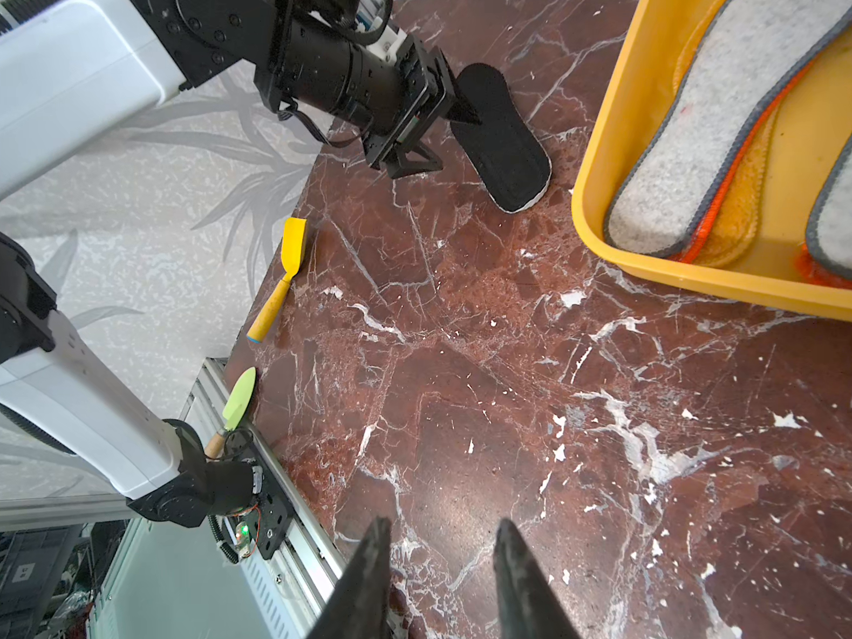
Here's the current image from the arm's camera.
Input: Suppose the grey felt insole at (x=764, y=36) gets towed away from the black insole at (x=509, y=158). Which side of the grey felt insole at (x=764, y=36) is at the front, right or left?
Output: right
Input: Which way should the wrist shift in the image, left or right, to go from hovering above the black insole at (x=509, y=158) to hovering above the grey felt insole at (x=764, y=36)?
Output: right
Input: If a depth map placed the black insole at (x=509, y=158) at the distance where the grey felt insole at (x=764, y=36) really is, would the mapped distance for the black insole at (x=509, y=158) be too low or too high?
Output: too low
